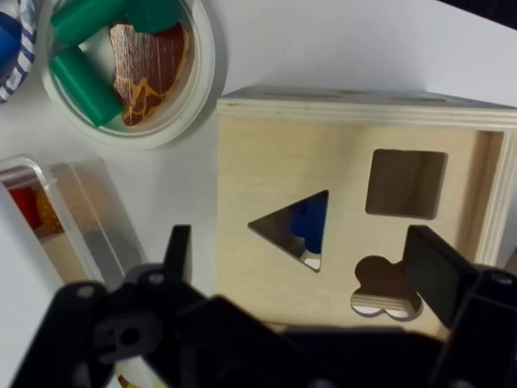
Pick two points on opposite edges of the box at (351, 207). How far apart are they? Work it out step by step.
Real size ≈ 14.2 cm
Edge pixels: (217, 197), (505, 220)
Size in pixels = √((505 - 217)² + (220 - 197)²) = 289 px
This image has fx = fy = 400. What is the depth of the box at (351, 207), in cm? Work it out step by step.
Depth = focal length · real size / size in pixels = 400 · 14.2 / 289 = 19.7 cm
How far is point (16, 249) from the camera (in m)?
0.254
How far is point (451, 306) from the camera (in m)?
0.129
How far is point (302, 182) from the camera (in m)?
0.207
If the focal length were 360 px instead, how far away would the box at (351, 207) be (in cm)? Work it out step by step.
Depth = focal length · real size / size in pixels = 360 · 14.2 / 289 = 17.7 cm
